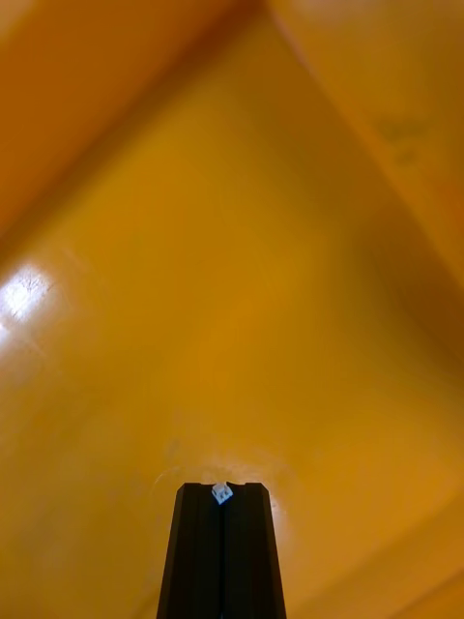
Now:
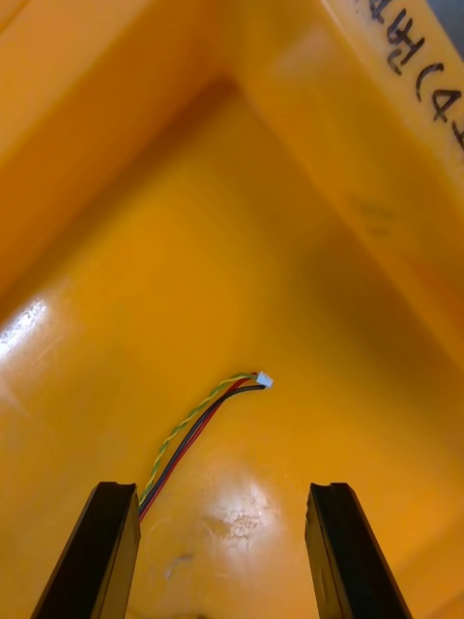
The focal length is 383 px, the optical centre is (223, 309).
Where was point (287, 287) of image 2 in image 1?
[310, 224]
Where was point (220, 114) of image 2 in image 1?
[247, 35]
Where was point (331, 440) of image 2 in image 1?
[348, 391]
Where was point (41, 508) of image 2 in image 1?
[47, 449]
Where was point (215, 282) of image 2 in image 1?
[235, 215]
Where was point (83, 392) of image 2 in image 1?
[95, 327]
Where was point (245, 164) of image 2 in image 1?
[270, 90]
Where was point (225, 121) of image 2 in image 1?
[252, 42]
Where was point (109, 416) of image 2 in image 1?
[121, 354]
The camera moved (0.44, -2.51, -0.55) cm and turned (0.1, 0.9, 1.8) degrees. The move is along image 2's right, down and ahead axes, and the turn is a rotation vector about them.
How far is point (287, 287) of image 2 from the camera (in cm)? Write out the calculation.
Match in image 1: (310, 224)
Lens distortion: small
Corrected for the turn = (310, 224) rotated by (-0.1, -0.9, -1.8) degrees = (301, 222)
Shift in y = 222 - 287 = -65 px
Pixels from centre = 222 - 309 = -87 px
Depth = (focal length * move down - pixels from centre * move ahead) / shift = (383 * (-2.51) - (-87) * (-0.55)) / (-65) = (-961.33 - 47.85) / (-65) = -1009.18 / (-65) = 15.5 cm
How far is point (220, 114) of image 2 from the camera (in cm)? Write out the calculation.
Match in image 1: (247, 35)
Lens distortion: small
Corrected for the turn = (247, 35) rotated by (-0.1, -0.9, -1.8) degrees = (232, 36)
Shift in y = 36 - 114 = -78 px
Pixels from centre = 36 - 309 = -273 px
Depth = (focal length * move down - pixels from centre * move ahead) / shift = (383 * (-2.51) - (-273) * (-0.55)) / (-78) = (-961.33 - 150.15) / (-78) = -1111.48 / (-78) = 14.2 cm
